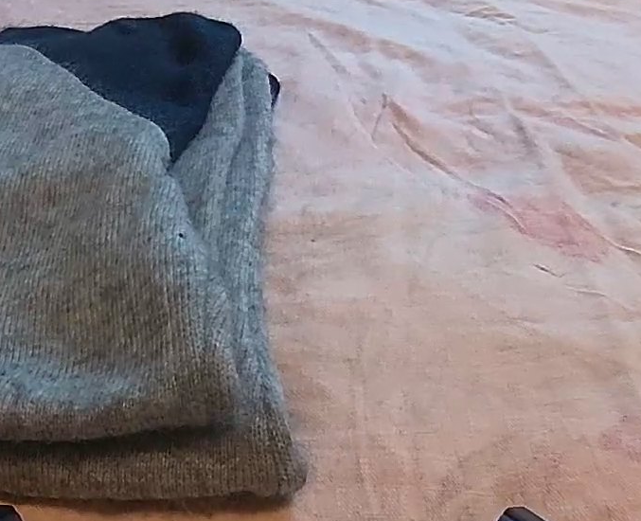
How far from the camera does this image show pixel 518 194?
257mm

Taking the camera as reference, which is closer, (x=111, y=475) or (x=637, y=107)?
(x=111, y=475)

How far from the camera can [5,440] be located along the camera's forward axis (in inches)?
5.40

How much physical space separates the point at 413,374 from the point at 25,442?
0.097 metres

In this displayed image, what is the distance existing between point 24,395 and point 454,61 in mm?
310

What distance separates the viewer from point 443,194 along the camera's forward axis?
25.7cm

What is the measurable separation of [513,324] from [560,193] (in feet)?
0.278

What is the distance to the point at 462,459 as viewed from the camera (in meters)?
0.158

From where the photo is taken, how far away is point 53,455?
137mm

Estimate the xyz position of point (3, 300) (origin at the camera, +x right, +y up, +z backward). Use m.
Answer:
(-0.081, -0.009, -0.167)

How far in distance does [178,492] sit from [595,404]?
4.28 inches

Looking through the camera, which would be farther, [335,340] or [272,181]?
[272,181]

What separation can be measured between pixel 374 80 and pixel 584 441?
9.01 inches

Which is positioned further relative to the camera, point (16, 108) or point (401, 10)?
point (401, 10)

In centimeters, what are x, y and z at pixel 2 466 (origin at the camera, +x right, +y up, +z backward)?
(-6.9, -4.3, -13.7)

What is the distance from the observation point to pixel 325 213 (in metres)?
0.238

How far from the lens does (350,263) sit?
0.216 metres

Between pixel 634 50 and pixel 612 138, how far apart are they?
0.172m

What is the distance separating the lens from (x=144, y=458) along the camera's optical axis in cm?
13.8

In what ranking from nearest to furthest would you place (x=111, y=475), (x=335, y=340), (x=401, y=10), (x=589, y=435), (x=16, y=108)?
1. (x=111, y=475)
2. (x=589, y=435)
3. (x=335, y=340)
4. (x=16, y=108)
5. (x=401, y=10)

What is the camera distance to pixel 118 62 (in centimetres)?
27.9

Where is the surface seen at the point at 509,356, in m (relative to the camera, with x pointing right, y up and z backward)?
(0.052, -0.025, -0.187)

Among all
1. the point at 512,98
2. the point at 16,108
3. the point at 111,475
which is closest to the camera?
the point at 111,475
